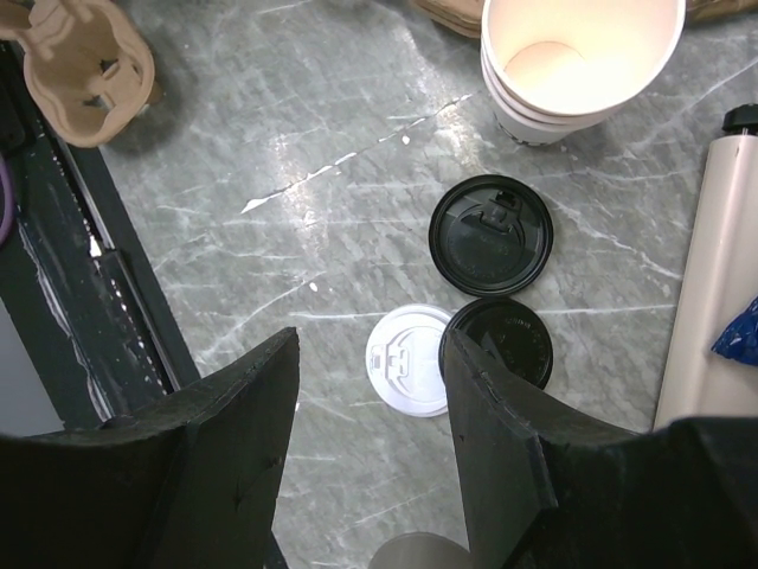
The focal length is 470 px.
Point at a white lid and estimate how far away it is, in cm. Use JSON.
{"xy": [404, 343], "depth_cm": 36.4}
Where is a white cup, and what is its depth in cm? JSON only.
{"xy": [572, 58], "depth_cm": 28.7}
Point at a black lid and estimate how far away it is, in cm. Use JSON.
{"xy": [490, 231], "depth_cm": 36.1}
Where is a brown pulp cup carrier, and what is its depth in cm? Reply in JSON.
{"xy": [88, 62], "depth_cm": 39.8}
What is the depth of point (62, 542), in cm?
4.8
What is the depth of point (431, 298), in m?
0.38
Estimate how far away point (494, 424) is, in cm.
8.0
